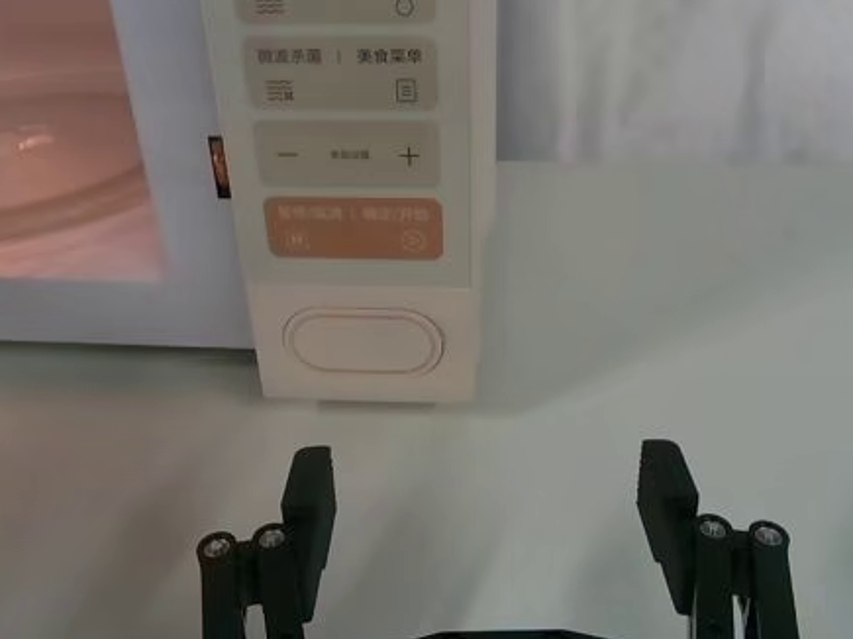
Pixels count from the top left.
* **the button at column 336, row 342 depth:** 27.6 centimeters.
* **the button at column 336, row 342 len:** 5.6 centimeters.
